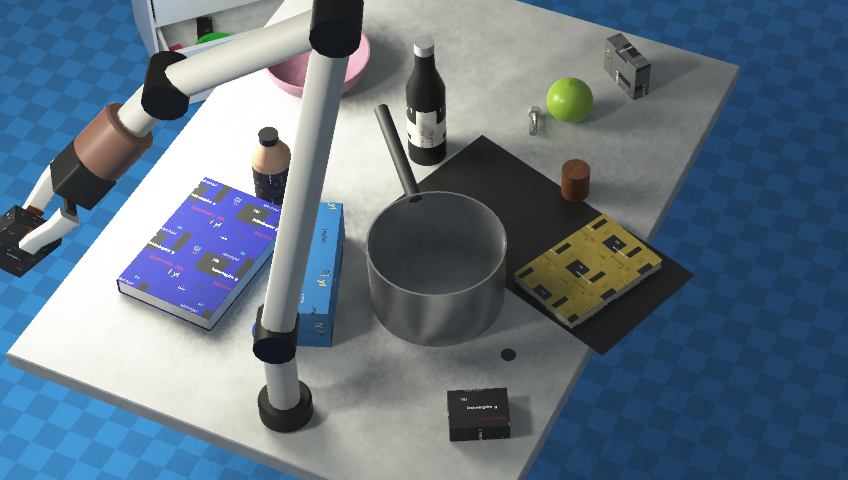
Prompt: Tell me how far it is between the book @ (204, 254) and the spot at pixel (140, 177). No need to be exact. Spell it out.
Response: one hundred fifteen centimetres

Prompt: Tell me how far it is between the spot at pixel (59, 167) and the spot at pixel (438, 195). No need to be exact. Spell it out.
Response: sixty-four centimetres

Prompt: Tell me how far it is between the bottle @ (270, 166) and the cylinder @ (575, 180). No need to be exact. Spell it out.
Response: forty-six centimetres

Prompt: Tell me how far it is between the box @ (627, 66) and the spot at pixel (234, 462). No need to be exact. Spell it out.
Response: one hundred four centimetres

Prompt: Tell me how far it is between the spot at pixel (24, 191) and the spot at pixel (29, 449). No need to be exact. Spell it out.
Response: sixty-five centimetres

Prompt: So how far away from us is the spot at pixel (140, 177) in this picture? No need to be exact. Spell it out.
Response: three hundred ninety-four centimetres

